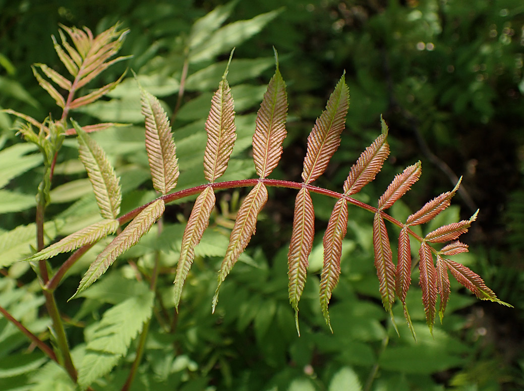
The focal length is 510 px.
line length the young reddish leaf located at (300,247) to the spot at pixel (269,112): 5 cm
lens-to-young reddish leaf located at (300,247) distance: 19 cm
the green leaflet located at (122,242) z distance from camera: 19 cm
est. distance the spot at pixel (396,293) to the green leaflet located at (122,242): 11 cm
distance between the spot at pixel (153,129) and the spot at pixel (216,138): 3 cm
